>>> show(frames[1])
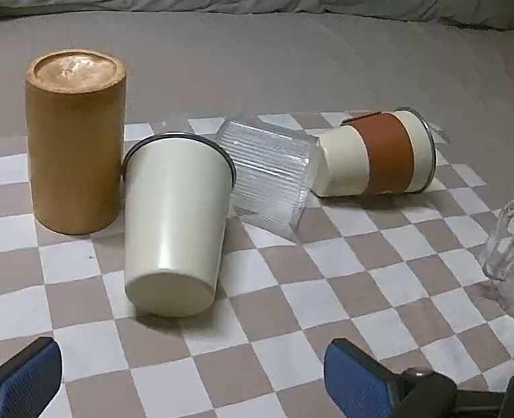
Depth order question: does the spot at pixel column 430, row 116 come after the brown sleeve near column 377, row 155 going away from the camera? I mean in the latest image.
yes
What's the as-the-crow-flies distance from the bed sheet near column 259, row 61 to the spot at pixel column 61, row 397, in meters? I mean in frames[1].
0.685 metres
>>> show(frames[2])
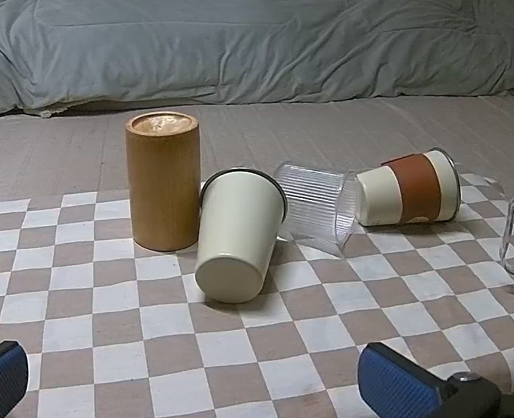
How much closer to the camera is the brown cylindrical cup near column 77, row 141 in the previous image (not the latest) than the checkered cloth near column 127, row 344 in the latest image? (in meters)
0.054 metres
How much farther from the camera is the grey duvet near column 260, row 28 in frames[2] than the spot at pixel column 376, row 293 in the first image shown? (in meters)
0.773 metres
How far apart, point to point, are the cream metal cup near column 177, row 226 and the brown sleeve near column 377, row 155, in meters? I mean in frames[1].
0.201 metres
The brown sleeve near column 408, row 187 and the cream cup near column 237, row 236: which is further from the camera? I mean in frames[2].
the brown sleeve
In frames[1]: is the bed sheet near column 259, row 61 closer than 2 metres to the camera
yes
